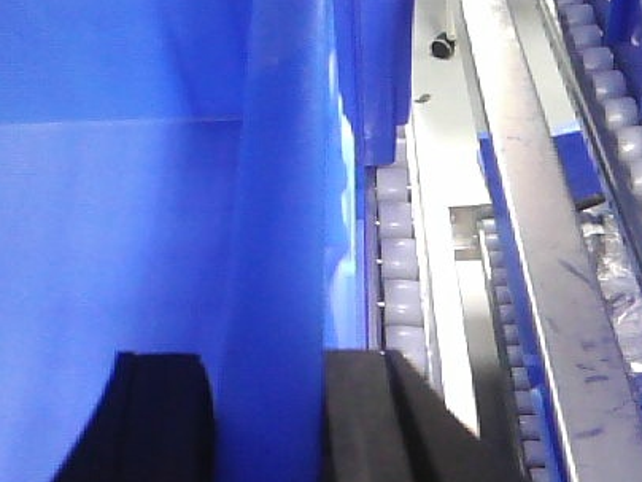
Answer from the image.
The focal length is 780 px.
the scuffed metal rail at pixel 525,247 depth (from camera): 46.6 centimeters
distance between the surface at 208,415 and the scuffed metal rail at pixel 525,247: 39.1 centimeters
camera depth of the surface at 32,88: 30.8 centimeters
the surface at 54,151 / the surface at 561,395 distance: 26.1 centimeters
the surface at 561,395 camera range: 39.3 centimeters
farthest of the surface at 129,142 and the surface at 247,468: the surface at 129,142
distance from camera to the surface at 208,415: 9.8 centimeters
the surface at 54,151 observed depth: 33.7 centimeters
